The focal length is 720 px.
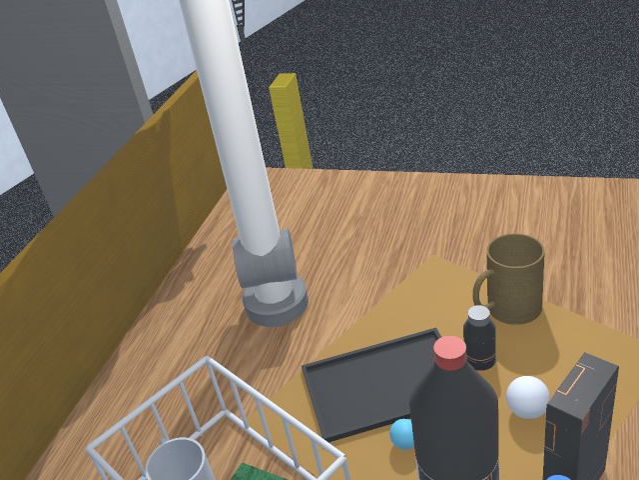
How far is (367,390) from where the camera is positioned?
1.056 metres

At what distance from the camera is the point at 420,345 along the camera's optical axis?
3.648 ft

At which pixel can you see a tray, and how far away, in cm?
(368,384), 106.5 cm

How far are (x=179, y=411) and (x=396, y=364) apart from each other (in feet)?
1.097

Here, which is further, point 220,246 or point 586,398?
point 220,246

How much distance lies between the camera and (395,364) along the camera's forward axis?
108.8cm

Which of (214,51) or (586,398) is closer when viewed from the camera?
(586,398)

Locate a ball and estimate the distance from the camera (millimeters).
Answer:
(402, 434), 945 millimeters

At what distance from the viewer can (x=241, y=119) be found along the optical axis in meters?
1.022

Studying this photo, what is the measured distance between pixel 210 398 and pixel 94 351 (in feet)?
0.710

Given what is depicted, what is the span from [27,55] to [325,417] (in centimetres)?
158.2

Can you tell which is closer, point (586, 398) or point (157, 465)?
point (586, 398)

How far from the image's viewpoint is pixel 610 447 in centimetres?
92.4

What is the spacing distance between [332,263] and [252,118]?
36.9cm

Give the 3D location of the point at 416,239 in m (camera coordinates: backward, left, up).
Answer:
(-1.331, -0.179, 0.001)

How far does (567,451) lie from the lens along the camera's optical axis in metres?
0.784

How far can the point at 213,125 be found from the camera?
1.036 meters

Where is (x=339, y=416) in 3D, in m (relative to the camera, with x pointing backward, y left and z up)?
(-1.026, -0.029, -0.250)

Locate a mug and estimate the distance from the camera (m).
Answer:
(513,284), 1.073 m

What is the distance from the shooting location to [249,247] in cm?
113.6

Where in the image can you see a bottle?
(480, 338)
